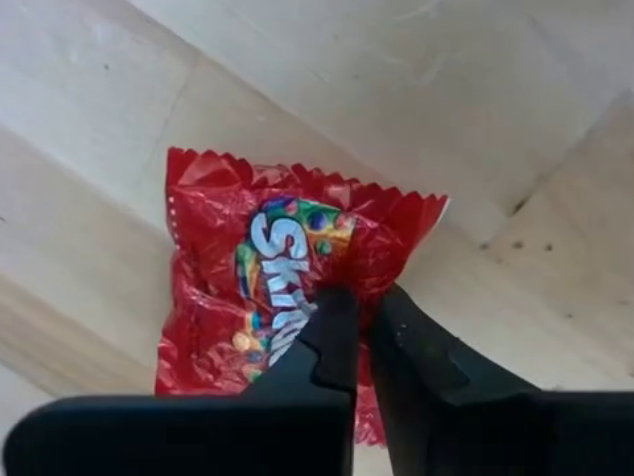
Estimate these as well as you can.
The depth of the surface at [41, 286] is 4.2 in.
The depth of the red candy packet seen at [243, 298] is 3.5 in.
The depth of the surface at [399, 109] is 3.2 in.
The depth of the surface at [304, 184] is 3.2 in.
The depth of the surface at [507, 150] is 3.1 in.
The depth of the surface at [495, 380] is 2.4 in.
